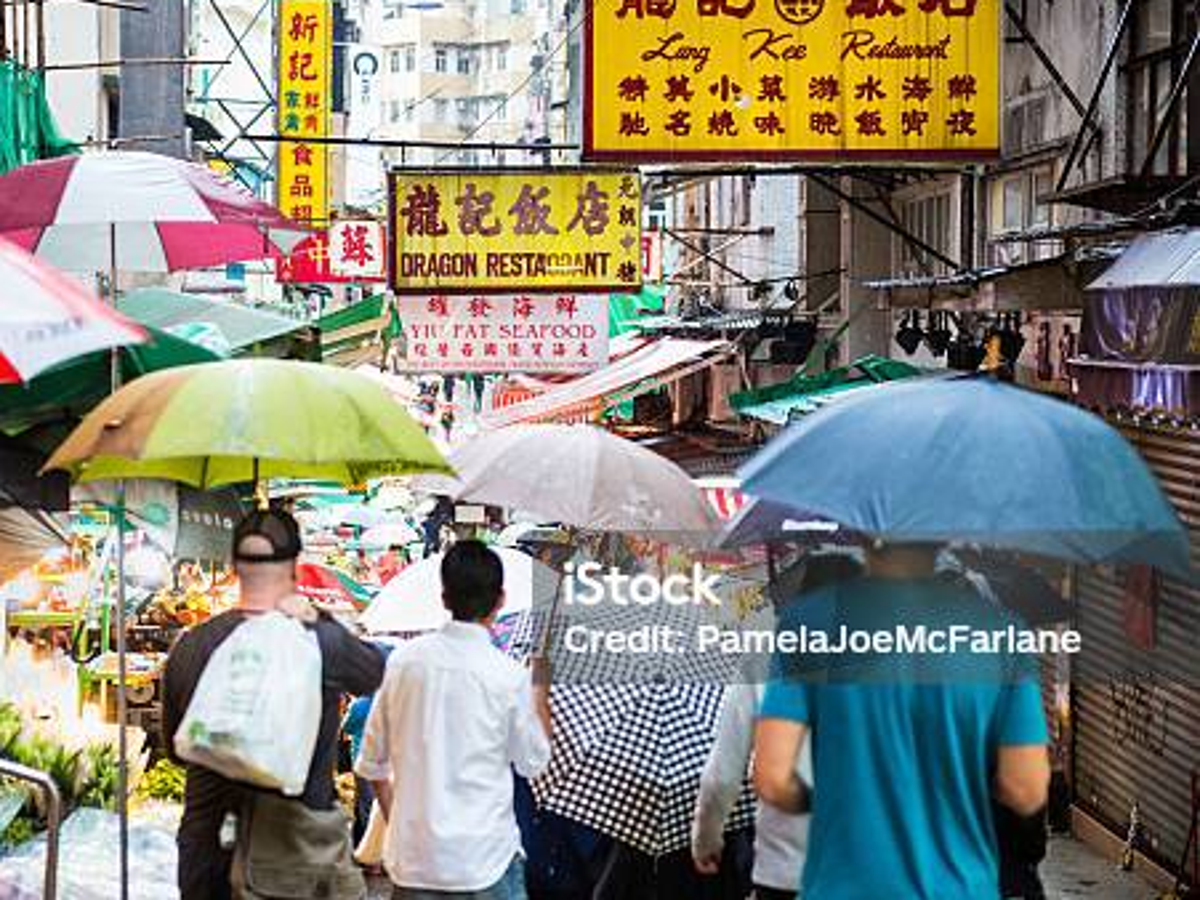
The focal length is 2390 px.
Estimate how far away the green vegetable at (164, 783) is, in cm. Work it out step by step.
Opposite edges: (136, 788), (185, 788)
True size ≈ 25.5 cm
Size in pixels = 185 − 136 = 49 px
Depth = focal length × true size ÷ size in pixels = 2390 × 25.5 ÷ 49 = 1243.8 cm
